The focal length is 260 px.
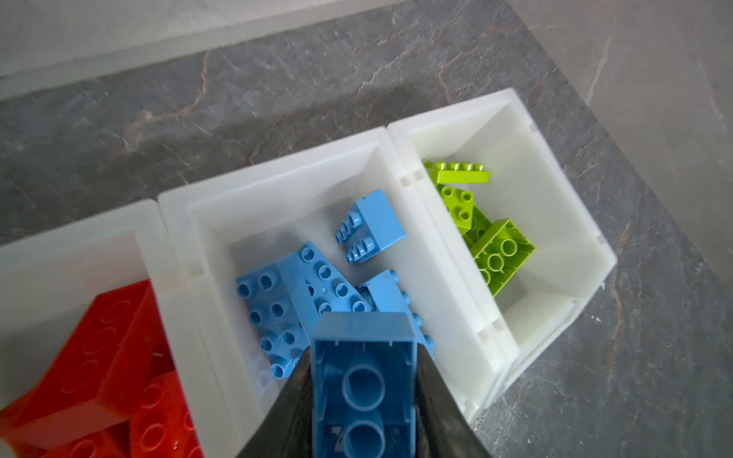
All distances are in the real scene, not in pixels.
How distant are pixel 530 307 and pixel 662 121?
0.361 metres

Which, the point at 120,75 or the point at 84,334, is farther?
the point at 120,75

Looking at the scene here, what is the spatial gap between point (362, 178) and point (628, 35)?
443mm

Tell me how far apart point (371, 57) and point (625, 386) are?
399mm

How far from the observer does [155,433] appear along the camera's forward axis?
11.9 cm

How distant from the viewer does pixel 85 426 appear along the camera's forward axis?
0.105 meters

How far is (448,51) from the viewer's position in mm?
314

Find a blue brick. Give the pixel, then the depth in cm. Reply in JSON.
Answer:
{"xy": [363, 400], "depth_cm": 7.4}

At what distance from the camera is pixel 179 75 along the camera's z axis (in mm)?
212

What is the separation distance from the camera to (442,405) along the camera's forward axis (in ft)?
0.212

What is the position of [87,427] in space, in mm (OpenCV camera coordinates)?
(-115, 81, 106)

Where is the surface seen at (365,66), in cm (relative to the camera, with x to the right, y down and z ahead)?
(0.0, -15.0, 27.1)

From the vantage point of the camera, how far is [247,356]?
0.353ft

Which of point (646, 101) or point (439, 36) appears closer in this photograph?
point (439, 36)

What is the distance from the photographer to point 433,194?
0.151 meters

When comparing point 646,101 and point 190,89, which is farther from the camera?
point 646,101

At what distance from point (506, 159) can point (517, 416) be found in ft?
0.652

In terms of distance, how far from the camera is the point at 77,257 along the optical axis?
10.4 cm
